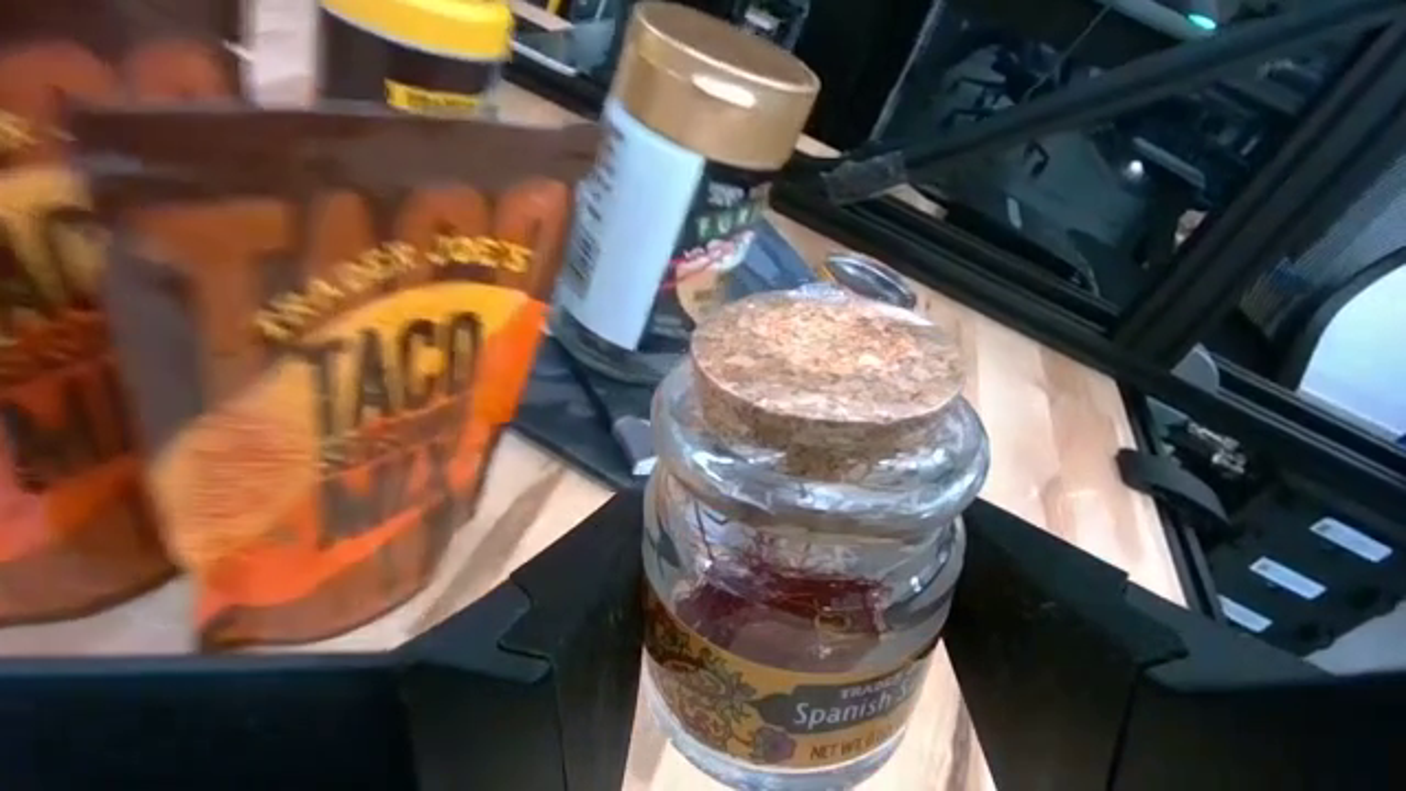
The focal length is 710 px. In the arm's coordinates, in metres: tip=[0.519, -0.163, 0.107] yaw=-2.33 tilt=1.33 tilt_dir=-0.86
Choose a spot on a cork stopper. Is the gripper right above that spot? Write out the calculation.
Cork stopper: pixel (827, 372)
Going straight down, the gripper lands at: (774, 528)
Offset right in the picture ≈ -0.009 m (measured parallel to the ground, though from here the point appears right of the landing spot)
Offset up in the picture ≈ -0.008 m (measured parallel to the ground, though from here the point appears above the landing spot)
Picture right, in the arm's axes = (cos(yaw), sin(yaw)) = (cos(-2.33), sin(-2.33)) = (-0.688, -0.725)
Picture up, in the arm's axes = (-sin(yaw), cos(yaw)) = (0.725, -0.688)
Move = offset right × picture right + offset up × picture up = -0.009 × (-0.688, -0.725) + (-0.008) × (0.725, -0.688) = (0.000, 0.012) m
Target = tip + move = (0.519, -0.163) + (0.000, 0.012) = (0.519, -0.151) m
Length of the move = √(0.000² + 0.012²) = 0.012 m
Lined up (within 0.02 m)? 0.012 < 0.02, so yes
